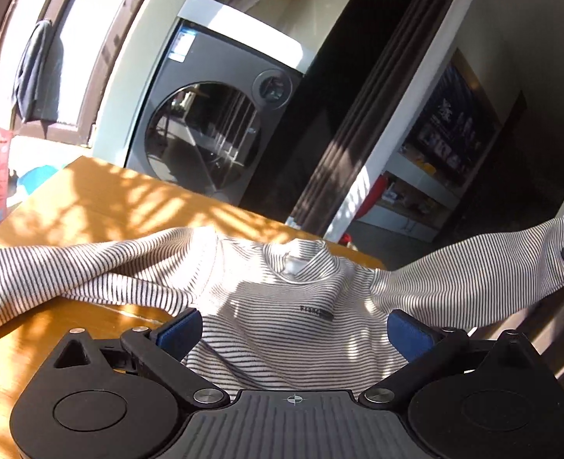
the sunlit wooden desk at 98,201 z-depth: 11.0 inches
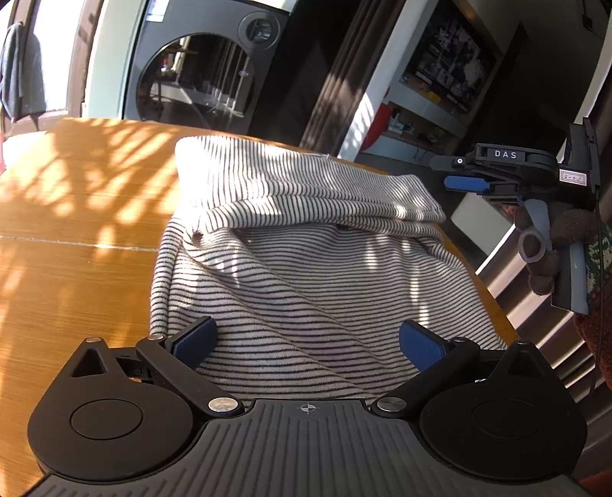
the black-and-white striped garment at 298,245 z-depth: 8.8 inches
